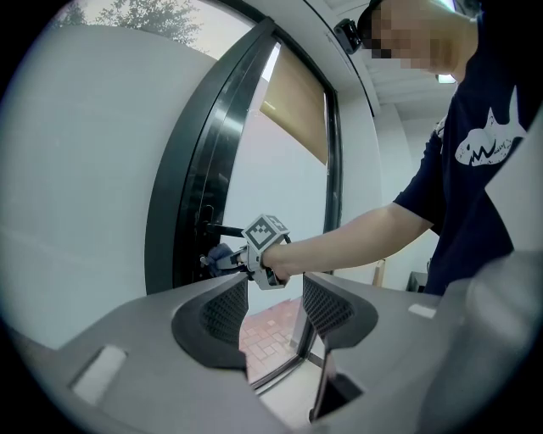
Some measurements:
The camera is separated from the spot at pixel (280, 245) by 26.9 centimeters.
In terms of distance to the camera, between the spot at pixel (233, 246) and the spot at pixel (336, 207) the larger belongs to the spot at pixel (336, 207).
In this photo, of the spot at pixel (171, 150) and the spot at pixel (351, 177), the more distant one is the spot at pixel (351, 177).
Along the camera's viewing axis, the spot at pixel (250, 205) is 43.4 centimeters out.
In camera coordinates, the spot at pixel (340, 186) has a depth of 85.0 centimeters.
